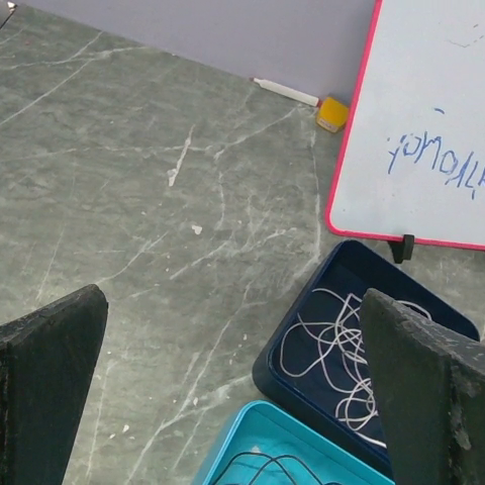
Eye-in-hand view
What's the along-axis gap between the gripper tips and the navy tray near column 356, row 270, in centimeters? Something like 22.6 cm.
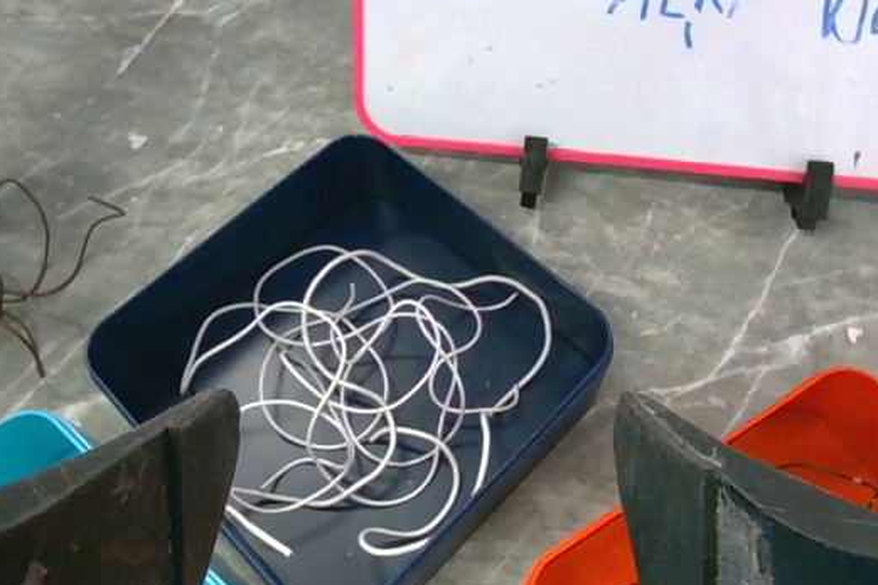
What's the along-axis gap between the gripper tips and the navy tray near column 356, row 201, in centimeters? Something like 24.6 cm.
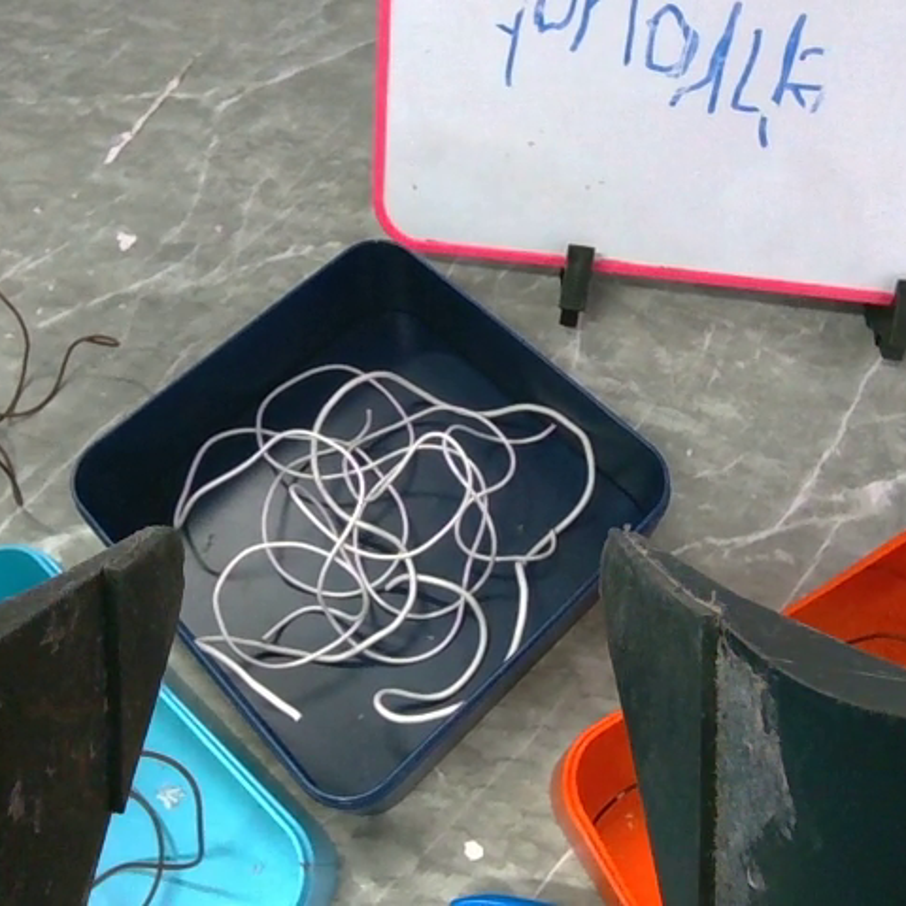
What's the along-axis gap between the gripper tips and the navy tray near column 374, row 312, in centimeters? Something like 24.4 cm.
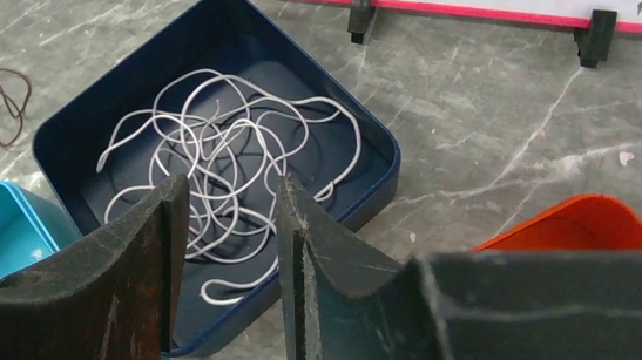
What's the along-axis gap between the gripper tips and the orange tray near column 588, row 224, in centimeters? Something like 6.2 cm.
